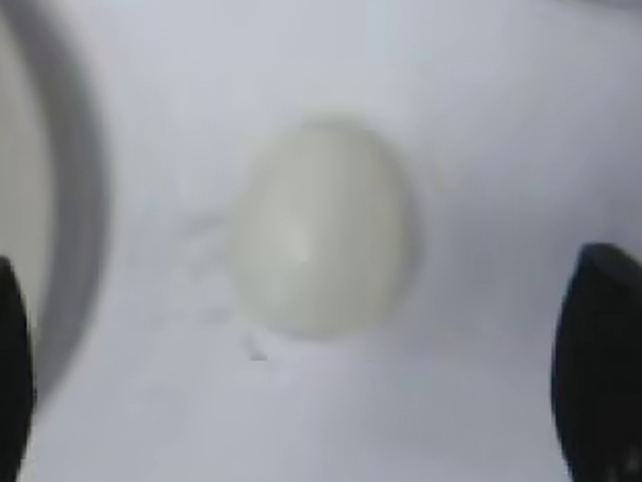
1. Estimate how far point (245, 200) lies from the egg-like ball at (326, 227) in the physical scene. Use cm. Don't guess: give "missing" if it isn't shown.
2.6
